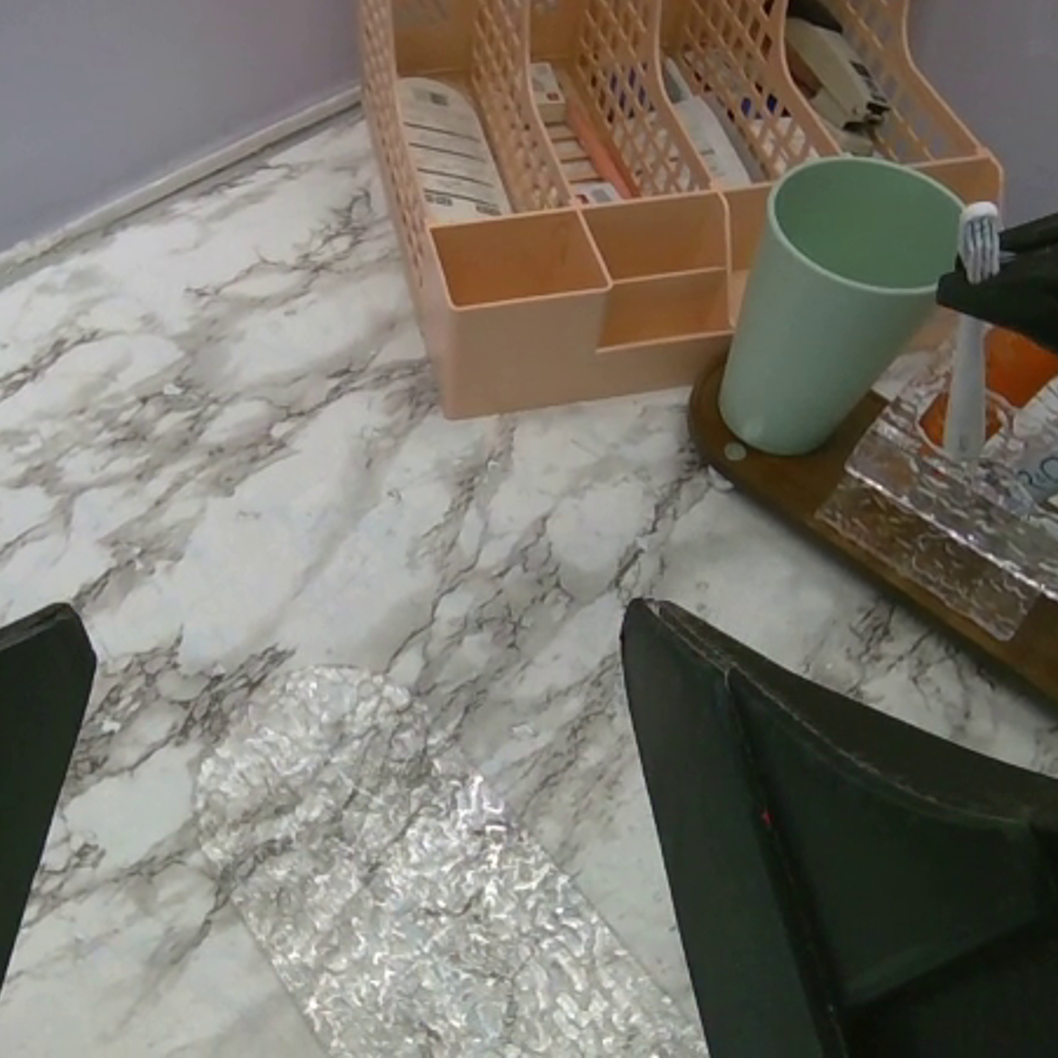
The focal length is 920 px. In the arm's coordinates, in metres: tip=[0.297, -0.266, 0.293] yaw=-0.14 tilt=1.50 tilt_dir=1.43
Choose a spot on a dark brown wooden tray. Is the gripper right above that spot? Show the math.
Dark brown wooden tray: at (1054, 658)
Spot straight below the gripper: (386, 947)
Offset right in the image: about 0.304 m
Offset up in the image: about 0.108 m
Image right, in the arm's axes = (cos(yaw), sin(yaw)) = (cos(-0.14), sin(-0.14)) = (0.990, -0.140)
Image up, in the arm's axes = (-sin(yaw), cos(yaw)) = (0.140, 0.990)
Move = offset right * image right + offset up * image up = 0.304 * (0.990, -0.140) + 0.108 * (0.140, 0.990) = (0.316, 0.064) m
Goal = tip + move = (0.297, -0.266) + (0.316, 0.064) = (0.613, -0.202) m
Length of the move = sqrt(0.316^2 + 0.064^2) = 0.322 m
Lined up (within 0.02 m)? 0.322 >= 0.02, so no
